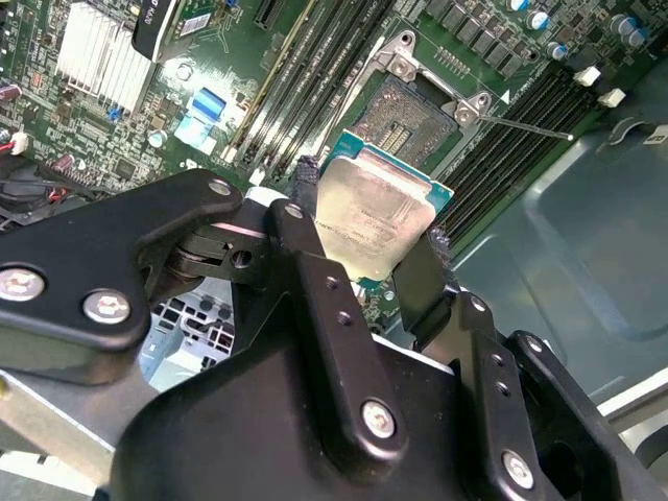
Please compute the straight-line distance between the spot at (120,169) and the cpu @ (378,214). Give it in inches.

Around 7.9in, point to point.

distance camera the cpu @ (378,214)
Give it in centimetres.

The depth is 14.5cm.

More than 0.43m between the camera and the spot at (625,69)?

No

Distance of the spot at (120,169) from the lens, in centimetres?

Somewhere near 26.7cm.

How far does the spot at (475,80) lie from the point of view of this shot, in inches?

The camera is 9.0in from the spot at (475,80).

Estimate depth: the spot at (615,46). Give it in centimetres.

It's 21.6cm away.

